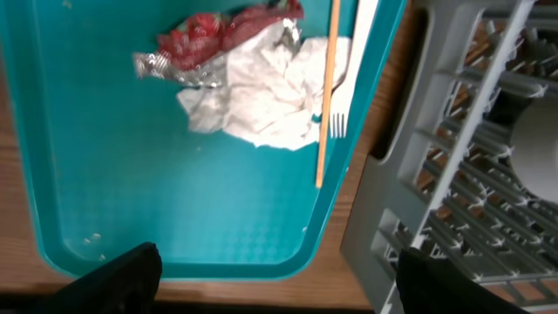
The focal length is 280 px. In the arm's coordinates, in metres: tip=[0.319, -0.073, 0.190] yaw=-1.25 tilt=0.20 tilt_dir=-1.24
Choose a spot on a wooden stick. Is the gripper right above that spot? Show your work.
Wooden stick: pixel (330, 71)
Going straight down, the gripper lands at: (240, 114)
Gap right in the image ≈ 0.084 m
Gap up in the image ≈ 0.029 m
Image right, in the arm's axes = (cos(yaw), sin(yaw)) = (cos(-1.25), sin(-1.25)) = (0.315, -0.949)
Image up, in the arm's axes = (-sin(yaw), cos(yaw)) = (0.949, 0.315)
Move = gap right × image right + gap up × image up = 0.084 × (0.315, -0.949) + 0.029 × (0.949, 0.315) = (0.054, -0.071) m
Goal = tip + move = (0.319, -0.073) + (0.054, -0.071) = (0.373, -0.144) m
Distance to move = √(0.054² + (-0.071)²) = 0.089 m
Lined up (within 0.02 m)? 0.089 ≥ 0.02, so no
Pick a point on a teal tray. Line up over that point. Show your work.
Teal tray: pixel (136, 181)
Going straight down, the gripper lands at: (240, 114)
Gap right in the image ≈ -0.105 m
Gap up in the image ≈ -0.076 m
Image right, in the arm's axes = (cos(yaw), sin(yaw)) = (cos(-1.25), sin(-1.25)) = (0.315, -0.949)
Image up, in the arm's axes = (-sin(yaw), cos(yaw)) = (0.949, 0.315)
Move = gap right × image right + gap up × image up = -0.105 × (0.315, -0.949) + (-0.076) × (0.949, 0.315) = (-0.105, 0.076) m
Goal = tip + move = (0.319, -0.073) + (-0.105, 0.076) = (0.214, 0.003) m
Distance to move = √((-0.105)² + 0.076²) = 0.130 m
Already lined up (within 0.02 m)? 0.130 ≥ 0.02, so no
